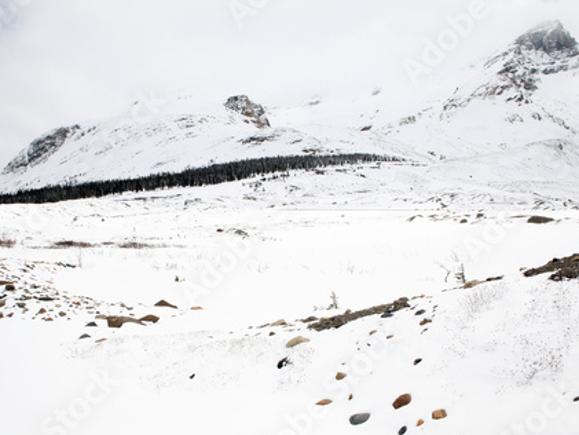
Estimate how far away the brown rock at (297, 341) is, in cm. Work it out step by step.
Edges: (285, 347), (309, 339)
Actual size ~ 38.1 cm
Size in pixels = sqrt((309 - 285)**2 + (347 - 339)**2) = 25 px
Focal length ~ 360 px
Distance from the camera = focal length * actual size / size in pixels = 360 * 38.1 / 25 = 548.6 cm
